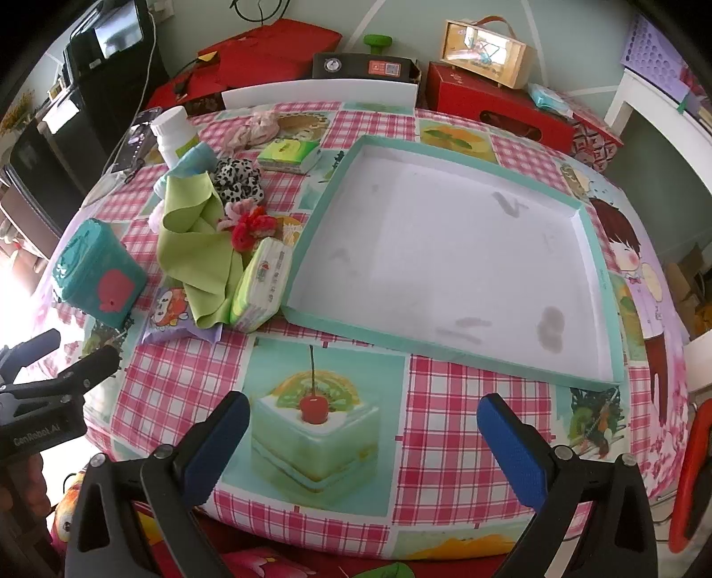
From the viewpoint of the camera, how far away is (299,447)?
162 millimetres

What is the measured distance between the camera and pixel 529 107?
1.197 feet

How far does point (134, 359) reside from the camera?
18.6 cm

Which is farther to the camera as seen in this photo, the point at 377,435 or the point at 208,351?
the point at 208,351

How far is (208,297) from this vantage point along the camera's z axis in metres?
0.189

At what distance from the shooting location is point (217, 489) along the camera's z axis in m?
0.142

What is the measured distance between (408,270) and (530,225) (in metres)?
0.164

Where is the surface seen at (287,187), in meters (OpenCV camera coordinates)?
(-0.080, -0.137, 0.268)

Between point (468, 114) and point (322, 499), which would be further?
point (468, 114)

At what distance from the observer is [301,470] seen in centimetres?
15.4

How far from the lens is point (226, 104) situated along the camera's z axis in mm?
408

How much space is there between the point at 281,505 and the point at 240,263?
0.601ft

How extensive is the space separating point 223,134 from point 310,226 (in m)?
0.319

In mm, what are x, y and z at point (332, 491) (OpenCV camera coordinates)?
(-19, 114, 148)

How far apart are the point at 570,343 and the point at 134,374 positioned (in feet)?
1.285

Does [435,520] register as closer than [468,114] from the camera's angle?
Yes

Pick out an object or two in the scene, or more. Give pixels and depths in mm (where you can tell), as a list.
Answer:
- green tissue pack (262, 285): 150 mm
- shallow teal-rimmed white tray (598, 276)

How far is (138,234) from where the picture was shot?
24.9 centimetres
